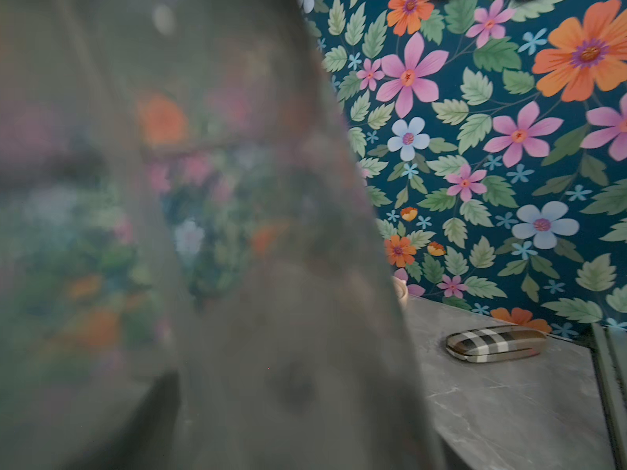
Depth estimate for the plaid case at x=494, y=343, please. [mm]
It's about 431 mm away.
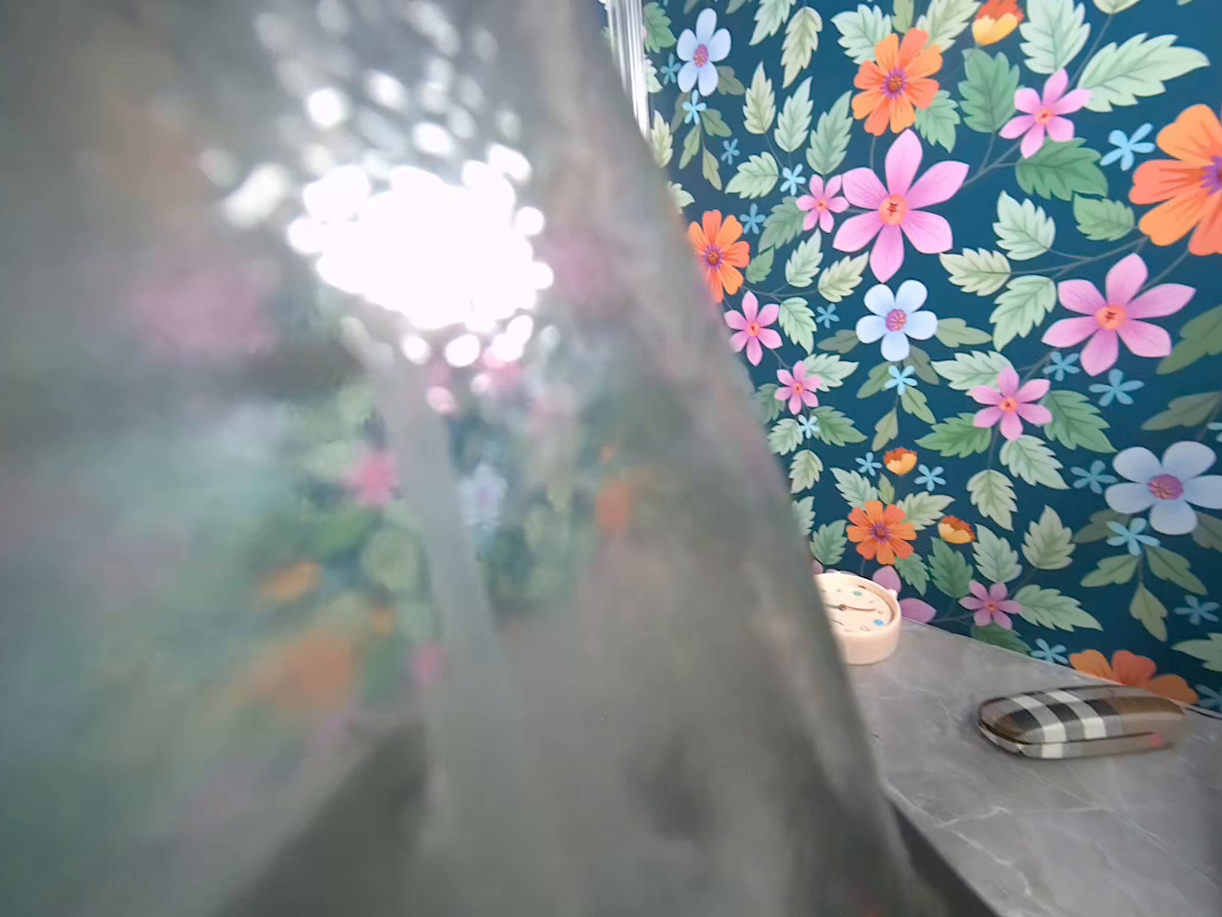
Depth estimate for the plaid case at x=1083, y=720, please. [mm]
It's about 424 mm away.
